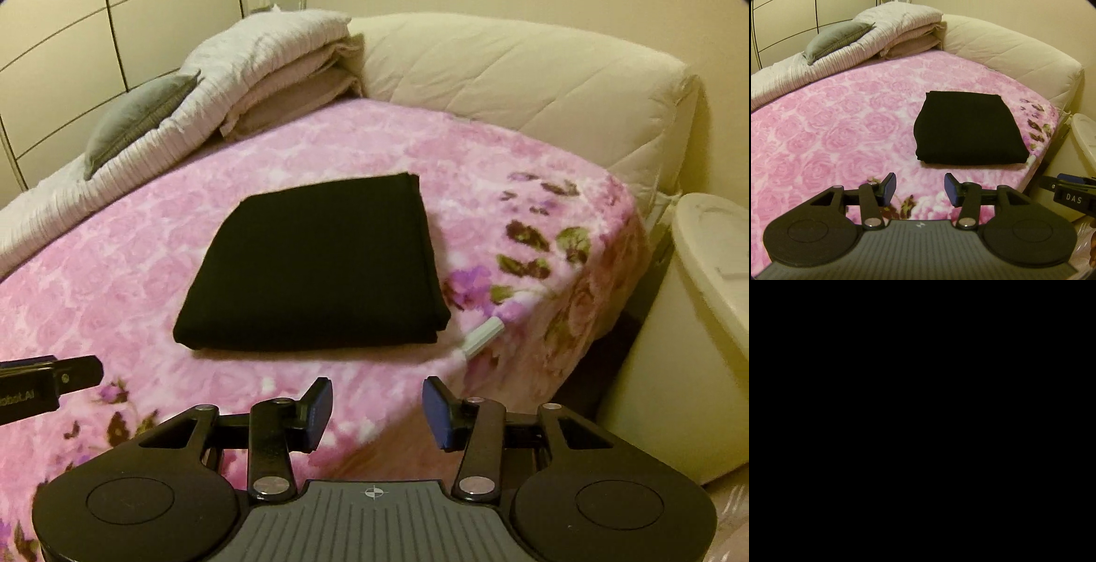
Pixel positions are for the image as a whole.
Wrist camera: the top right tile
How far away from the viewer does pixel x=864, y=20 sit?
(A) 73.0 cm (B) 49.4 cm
(A)

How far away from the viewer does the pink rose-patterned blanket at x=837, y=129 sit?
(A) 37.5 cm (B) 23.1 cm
(A)

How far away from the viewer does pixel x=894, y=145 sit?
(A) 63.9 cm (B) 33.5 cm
(B)

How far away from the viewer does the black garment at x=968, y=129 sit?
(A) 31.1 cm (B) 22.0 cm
(A)

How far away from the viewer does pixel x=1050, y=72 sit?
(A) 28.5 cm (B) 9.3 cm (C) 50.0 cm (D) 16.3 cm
(C)

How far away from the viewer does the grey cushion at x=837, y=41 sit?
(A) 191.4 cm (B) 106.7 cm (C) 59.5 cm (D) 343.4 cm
(C)

